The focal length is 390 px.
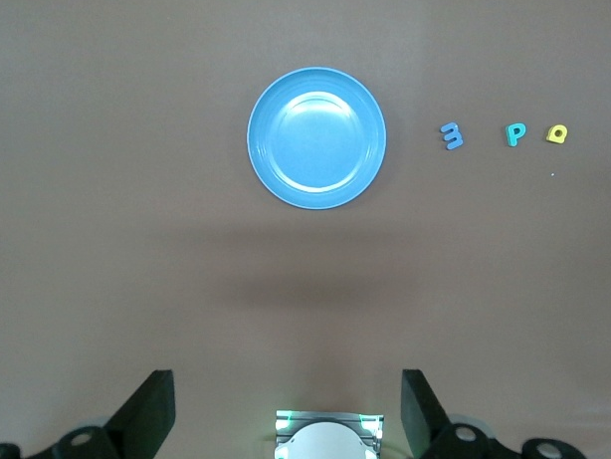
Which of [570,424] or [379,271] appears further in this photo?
[570,424]

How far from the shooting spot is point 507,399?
2.217 feet

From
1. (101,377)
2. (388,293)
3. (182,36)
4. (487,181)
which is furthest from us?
(101,377)

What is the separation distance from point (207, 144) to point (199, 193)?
0.245 ft

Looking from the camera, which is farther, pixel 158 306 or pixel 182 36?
pixel 158 306

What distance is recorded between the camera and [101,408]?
0.690 meters

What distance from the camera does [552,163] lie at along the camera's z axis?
1.889ft

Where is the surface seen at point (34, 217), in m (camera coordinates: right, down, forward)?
(-0.423, -0.019, 0.605)

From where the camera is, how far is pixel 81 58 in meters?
0.549

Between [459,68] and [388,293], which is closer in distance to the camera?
[459,68]

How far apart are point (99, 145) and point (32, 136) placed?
0.098 meters

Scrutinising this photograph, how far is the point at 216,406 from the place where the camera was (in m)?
0.686

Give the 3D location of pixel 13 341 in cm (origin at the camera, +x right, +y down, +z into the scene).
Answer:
(-49.5, 18.9, 65.8)

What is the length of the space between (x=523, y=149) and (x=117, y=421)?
623mm

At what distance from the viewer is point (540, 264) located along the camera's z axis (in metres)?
0.613

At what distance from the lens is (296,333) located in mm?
648

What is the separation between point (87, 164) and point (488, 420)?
80.4 centimetres

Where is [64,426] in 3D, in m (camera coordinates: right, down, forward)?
(-0.438, 0.358, 0.700)

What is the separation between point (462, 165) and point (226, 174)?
1.171ft

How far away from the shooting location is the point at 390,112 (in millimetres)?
561

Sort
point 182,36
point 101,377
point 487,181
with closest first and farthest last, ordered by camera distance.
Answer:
point 182,36 → point 487,181 → point 101,377

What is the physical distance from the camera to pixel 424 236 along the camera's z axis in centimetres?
60.5

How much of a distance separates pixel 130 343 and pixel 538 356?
70.3 centimetres
